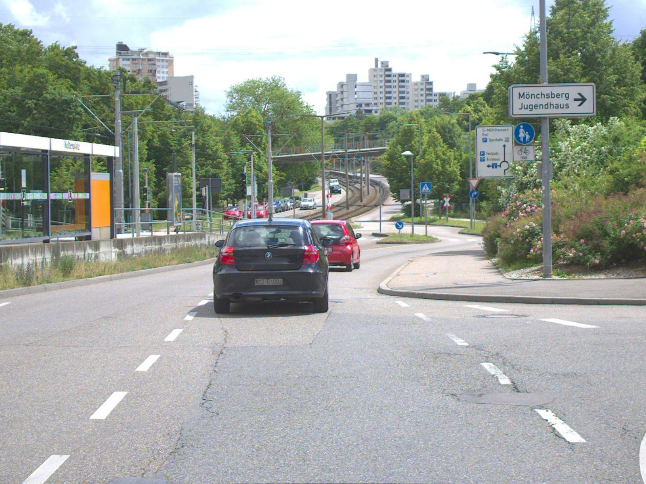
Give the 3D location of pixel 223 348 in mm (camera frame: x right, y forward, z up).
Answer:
(-1143, 15957, -1221)

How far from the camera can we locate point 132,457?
8.82 m

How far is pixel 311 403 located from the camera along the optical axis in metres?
11.3

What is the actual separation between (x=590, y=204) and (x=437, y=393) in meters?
19.4

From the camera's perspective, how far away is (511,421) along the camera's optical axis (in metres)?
10.4

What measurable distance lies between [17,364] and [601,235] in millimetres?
15448

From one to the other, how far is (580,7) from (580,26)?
1.00 metres

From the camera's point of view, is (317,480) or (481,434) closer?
(317,480)

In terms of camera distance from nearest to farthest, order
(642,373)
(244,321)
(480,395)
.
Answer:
1. (480,395)
2. (642,373)
3. (244,321)

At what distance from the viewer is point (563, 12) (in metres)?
53.1

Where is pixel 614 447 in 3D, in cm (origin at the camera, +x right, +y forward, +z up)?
(196, 928, -137)

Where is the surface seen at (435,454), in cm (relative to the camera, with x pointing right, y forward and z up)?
(74, 905, -138)

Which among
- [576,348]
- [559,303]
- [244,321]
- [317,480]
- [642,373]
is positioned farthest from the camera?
[559,303]

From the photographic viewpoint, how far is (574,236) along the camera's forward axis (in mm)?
28103

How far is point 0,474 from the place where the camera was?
8.25 m

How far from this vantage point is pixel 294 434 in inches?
385

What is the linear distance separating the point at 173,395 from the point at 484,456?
3.65m

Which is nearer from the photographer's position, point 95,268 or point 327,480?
point 327,480

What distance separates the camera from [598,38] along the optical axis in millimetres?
52320

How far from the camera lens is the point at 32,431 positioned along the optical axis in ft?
32.3

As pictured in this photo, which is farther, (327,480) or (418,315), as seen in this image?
(418,315)

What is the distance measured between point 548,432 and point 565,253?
60.8 feet

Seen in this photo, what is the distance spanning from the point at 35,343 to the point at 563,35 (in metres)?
39.2
